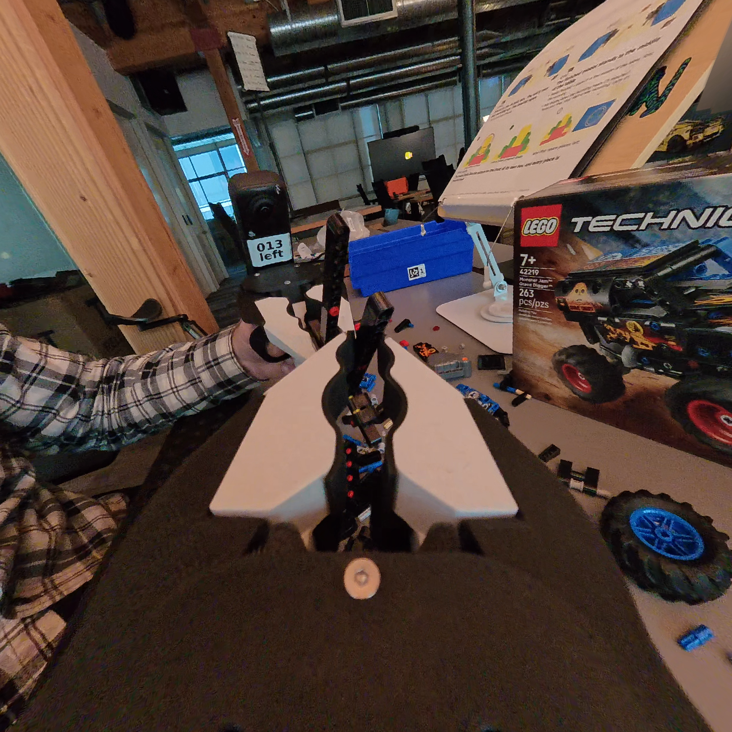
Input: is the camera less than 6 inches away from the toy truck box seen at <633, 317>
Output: No
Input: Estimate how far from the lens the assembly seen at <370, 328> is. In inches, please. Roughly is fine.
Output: 5 inches
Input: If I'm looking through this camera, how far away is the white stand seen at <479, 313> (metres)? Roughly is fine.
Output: 0.52 metres
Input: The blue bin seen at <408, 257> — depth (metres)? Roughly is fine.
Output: 0.69 metres
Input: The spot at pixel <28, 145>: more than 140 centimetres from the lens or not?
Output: No
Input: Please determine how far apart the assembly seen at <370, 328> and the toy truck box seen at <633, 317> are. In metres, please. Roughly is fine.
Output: 0.21 metres
